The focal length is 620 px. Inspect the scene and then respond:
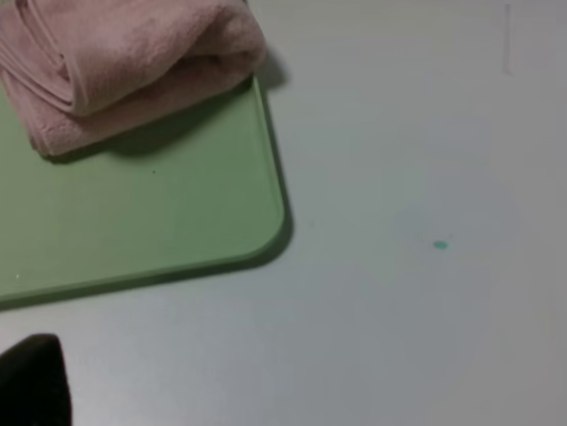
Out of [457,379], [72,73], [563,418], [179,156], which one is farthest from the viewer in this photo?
[179,156]

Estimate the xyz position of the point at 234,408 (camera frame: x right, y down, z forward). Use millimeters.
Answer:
(-28, 110, 349)

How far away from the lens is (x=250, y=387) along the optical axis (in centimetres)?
35.5

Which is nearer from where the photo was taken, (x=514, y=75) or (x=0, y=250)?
(x=0, y=250)

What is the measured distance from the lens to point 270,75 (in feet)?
1.63

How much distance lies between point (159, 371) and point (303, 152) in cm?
18.4

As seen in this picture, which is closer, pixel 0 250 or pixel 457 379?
pixel 457 379

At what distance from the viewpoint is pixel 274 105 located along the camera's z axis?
1.569ft

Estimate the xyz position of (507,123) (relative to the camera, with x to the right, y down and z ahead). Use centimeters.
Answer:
(16.7, -6.7, 46.0)

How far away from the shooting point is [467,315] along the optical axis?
37.5cm

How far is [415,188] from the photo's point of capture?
429 millimetres

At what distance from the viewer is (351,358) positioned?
1.189 feet

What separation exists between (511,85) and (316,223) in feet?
0.65

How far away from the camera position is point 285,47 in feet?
1.69

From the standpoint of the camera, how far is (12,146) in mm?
460

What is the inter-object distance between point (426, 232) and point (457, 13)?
0.742 ft

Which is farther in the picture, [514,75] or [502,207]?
[514,75]

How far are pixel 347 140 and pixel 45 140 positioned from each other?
0.697 feet

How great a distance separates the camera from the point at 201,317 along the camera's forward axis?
1.251 feet

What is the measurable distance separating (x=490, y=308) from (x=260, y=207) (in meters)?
0.16

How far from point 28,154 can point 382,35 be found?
0.965 ft

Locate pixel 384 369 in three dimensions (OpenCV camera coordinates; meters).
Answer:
(0.059, 0.091, 0.358)

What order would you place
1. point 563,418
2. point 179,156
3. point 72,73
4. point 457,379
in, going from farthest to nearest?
1. point 179,156
2. point 72,73
3. point 457,379
4. point 563,418
